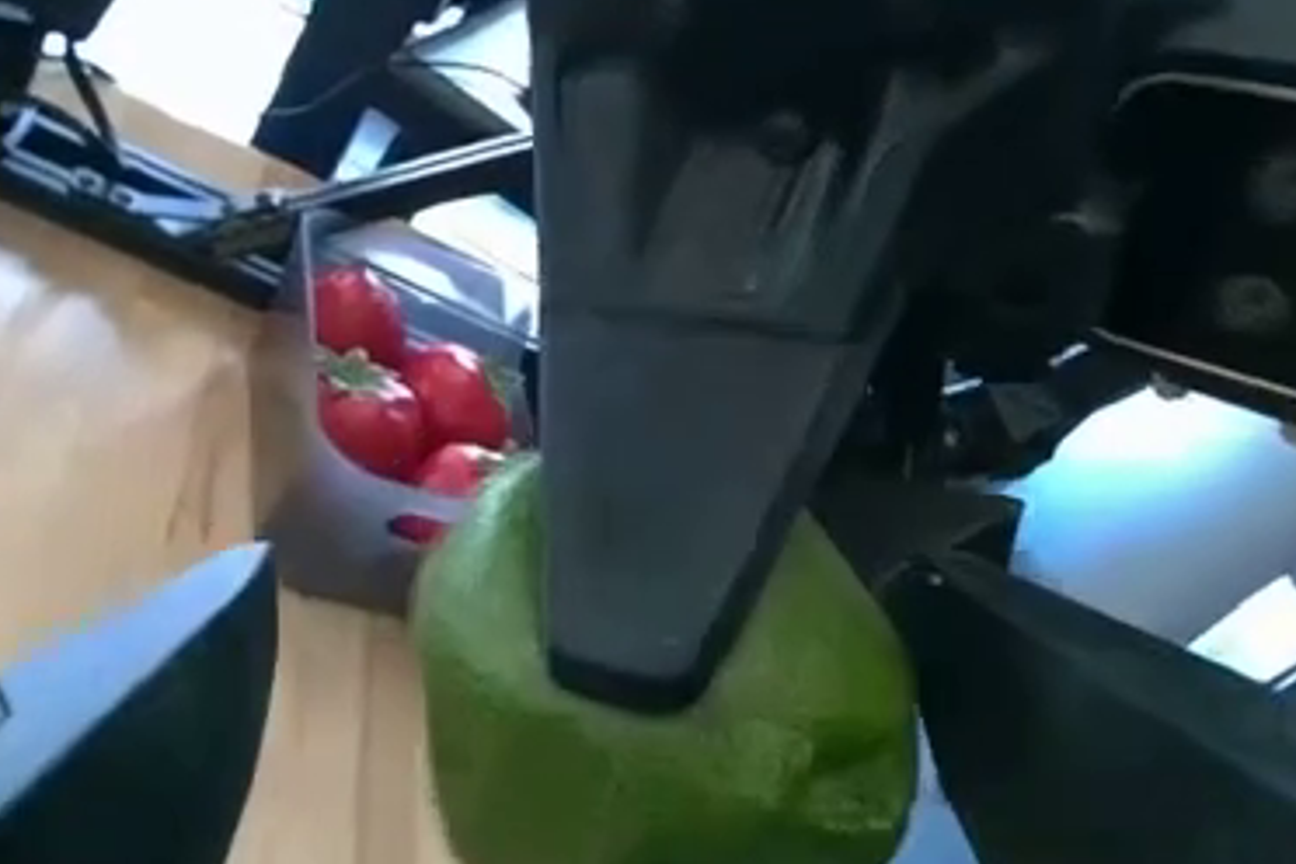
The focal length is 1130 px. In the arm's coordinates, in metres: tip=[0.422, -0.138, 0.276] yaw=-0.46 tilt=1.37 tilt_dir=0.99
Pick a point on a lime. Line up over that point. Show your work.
Lime: at (670, 712)
Spot straight below the gripper: (591, 606)
Gap right in the picture ~ -0.001 m
Gap up in the picture ~ -0.022 m
Picture right, in the arm's axes = (cos(yaw), sin(yaw)) = (cos(-0.46), sin(-0.46)) = (0.896, -0.444)
Picture up, in the arm's axes = (-sin(yaw), cos(yaw)) = (0.444, 0.896)
Move = gap right * picture right + gap up * picture up = -0.001 * (0.896, -0.444) + (-0.022) * (0.444, 0.896) = (-0.011, -0.019) m
Target = tip + move = (0.422, -0.138) + (-0.011, -0.019) = (0.411, -0.157) m
Distance to move = sqrt((-0.011)**2 + (-0.019)**2) = 0.022 m
Lined up before the move (within 0.02 m)? 0.022 >= 0.02, so no
